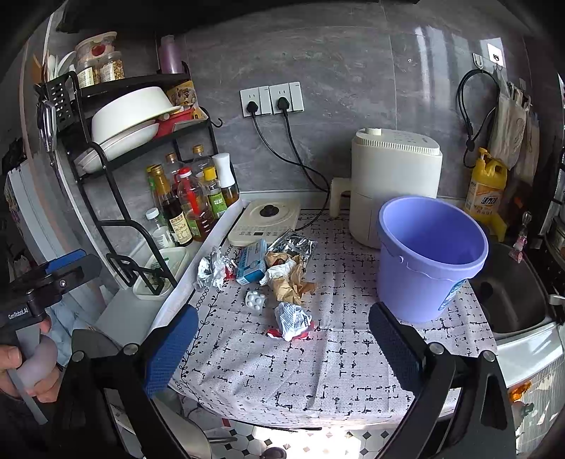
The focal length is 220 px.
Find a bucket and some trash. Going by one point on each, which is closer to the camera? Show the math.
Bucket: pixel (432, 246), depth ~ 36.3 cm
Trash: pixel (210, 274), depth ~ 44.4 cm
Compare the depths: 36.3 < 44.4
Closer to the camera: bucket
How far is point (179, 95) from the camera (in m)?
0.50
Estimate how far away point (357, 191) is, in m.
0.44
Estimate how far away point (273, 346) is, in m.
0.33
